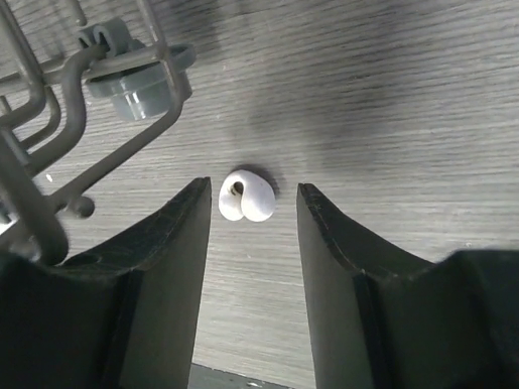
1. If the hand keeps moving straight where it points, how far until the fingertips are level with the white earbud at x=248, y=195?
0.009 m
